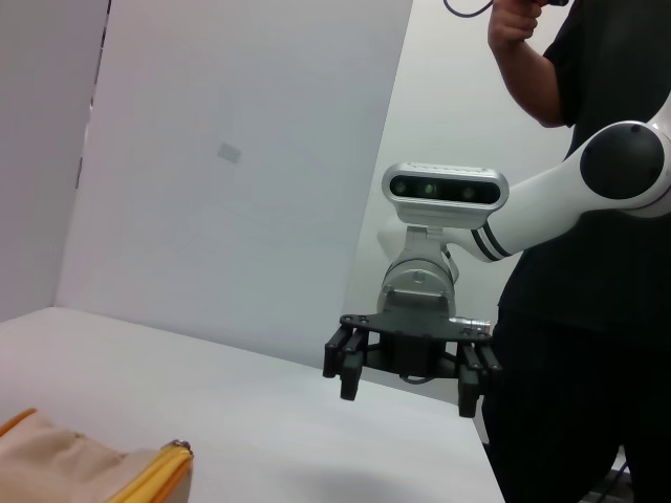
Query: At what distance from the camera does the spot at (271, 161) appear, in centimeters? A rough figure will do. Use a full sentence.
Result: From where the picture was taken, the spot at (271, 161) is about 89 centimeters away.
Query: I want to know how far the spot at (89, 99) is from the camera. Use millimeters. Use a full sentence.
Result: The depth of the spot at (89, 99) is 889 millimeters.
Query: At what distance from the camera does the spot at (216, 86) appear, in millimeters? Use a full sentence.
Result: Along the camera's viewing axis, the spot at (216, 86) is 885 millimeters out.
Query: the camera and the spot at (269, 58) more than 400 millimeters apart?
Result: yes
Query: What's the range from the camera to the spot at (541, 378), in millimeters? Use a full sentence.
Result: The distance from the camera to the spot at (541, 378) is 866 millimeters.
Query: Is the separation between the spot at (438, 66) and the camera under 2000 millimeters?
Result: yes
